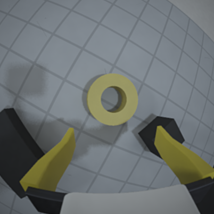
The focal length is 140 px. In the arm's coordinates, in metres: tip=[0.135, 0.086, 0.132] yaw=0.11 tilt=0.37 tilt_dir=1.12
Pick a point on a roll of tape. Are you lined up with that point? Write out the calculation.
Roll of tape: pixel (125, 95)
Where the gripper would land: (105, 128)
Gap right in the picture ≈ 0.021 m
Gap up in the picture ≈ 0.043 m
Picture right, in the arm's axes = (cos(yaw), sin(yaw)) = (cos(0.11), sin(0.11)) = (0.994, 0.110)
Picture up, in the arm's axes = (-sin(yaw), cos(yaw)) = (-0.110, 0.994)
Move = gap right × picture right + gap up × picture up = 0.021 × (0.994, 0.110) + 0.043 × (-0.110, 0.994) = (0.016, 0.045) m
Target = tip + move = (0.135, 0.086) + (0.016, 0.045) = (0.151, 0.131) m
Length of the move = √(0.016² + 0.045²) = 0.048 m
Lined up (within 0.02 m)? 0.048 ≥ 0.02, so no
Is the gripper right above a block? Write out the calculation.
Block: pixel (151, 131)
Where the gripper would land: (105, 128)
Gap right in the picture ≈ 0.055 m
Gap up in the picture ≈ -0.003 m
Picture right, in the arm's axes = (cos(yaw), sin(yaw)) = (cos(0.11), sin(0.11)) = (0.994, 0.110)
Picture up, in the arm's axes = (-sin(yaw), cos(yaw)) = (-0.110, 0.994)
Move = gap right × picture right + gap up × picture up = 0.055 × (0.994, 0.110) + (-0.003) × (-0.110, 0.994) = (0.055, 0.003) m
Target = tip + move = (0.135, 0.086) + (0.055, 0.003) = (0.190, 0.089) m
Length of the move = √(0.055² + 0.003²) = 0.055 m
Lined up (within 0.02 m)? 0.055 ≥ 0.02, so no
